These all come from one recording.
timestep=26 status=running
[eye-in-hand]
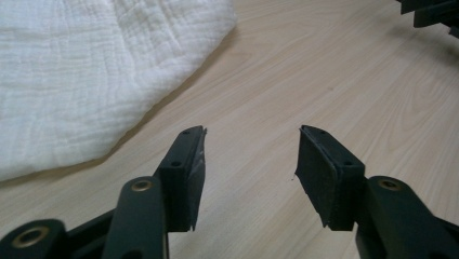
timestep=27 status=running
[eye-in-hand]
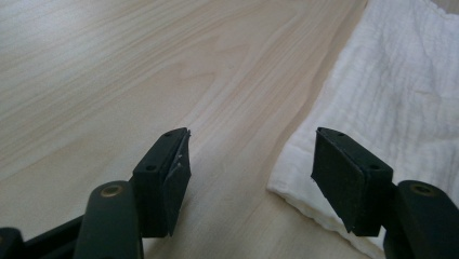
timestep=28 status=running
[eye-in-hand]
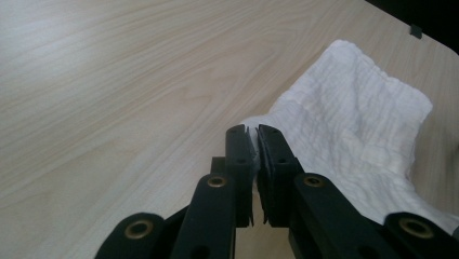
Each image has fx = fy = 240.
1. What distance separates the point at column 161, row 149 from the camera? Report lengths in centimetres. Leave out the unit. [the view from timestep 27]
7.8
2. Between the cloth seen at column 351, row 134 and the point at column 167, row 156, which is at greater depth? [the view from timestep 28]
cloth seen at column 351, row 134
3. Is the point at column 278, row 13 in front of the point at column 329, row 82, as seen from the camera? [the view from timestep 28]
No
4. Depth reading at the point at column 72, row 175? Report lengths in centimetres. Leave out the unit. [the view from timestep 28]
14.6
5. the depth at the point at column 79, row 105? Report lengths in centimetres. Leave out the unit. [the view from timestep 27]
13.1
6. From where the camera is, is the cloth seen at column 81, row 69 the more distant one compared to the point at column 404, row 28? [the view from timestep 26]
No
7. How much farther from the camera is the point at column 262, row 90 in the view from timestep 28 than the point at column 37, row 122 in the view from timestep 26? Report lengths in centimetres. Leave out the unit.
7.7
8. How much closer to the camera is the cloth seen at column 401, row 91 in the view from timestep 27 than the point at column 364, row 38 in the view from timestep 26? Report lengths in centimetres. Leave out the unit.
16.2
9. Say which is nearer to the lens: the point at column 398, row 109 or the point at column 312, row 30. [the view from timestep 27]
point at column 398, row 109
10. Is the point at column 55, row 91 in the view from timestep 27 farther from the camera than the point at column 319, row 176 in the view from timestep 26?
Yes
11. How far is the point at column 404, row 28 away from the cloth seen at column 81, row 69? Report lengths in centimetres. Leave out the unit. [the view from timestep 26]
49.5
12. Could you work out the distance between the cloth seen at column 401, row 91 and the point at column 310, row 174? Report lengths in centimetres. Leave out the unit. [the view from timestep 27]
12.1
